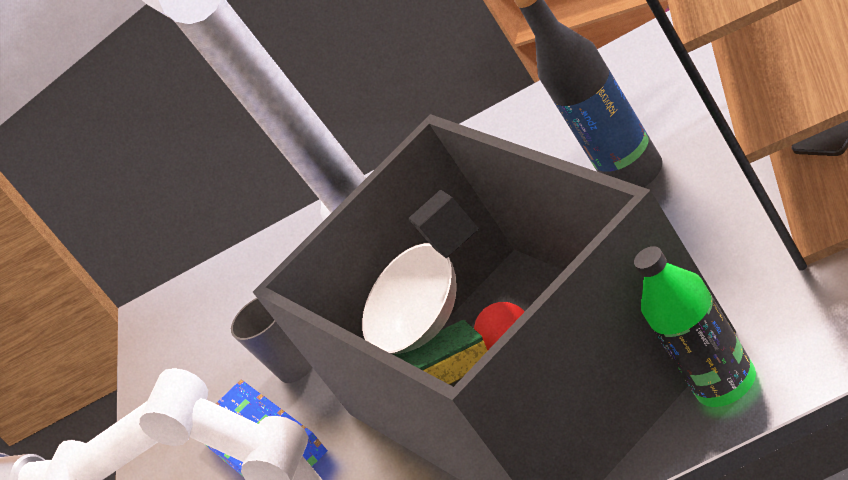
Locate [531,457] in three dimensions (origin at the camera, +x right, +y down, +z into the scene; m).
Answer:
(0.109, 0.221, 2.012)

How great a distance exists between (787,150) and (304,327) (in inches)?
23.46

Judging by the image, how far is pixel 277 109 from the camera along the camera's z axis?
89.82 inches

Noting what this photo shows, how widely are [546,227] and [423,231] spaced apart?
0.168 meters

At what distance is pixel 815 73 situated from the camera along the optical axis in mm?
2100

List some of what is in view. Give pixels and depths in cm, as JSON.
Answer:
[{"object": "bottle", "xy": [693, 331], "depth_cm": 200.1}, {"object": "bowl", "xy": [410, 300], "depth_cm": 230.4}]

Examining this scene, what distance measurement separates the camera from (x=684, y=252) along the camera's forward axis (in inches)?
81.18

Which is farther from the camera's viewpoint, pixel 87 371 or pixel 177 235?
pixel 177 235

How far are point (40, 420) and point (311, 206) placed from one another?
137.0cm

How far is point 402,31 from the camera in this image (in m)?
4.340

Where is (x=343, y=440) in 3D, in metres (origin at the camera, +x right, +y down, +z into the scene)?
(-0.095, 0.237, 2.345)

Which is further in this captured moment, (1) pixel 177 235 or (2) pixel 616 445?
(1) pixel 177 235

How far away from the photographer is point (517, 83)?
3.954 meters

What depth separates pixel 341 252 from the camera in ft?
7.523

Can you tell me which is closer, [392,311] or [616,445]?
[616,445]

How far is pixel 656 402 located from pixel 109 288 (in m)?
2.289

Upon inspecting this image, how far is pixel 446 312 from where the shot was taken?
2208mm

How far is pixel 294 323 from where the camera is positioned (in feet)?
7.259
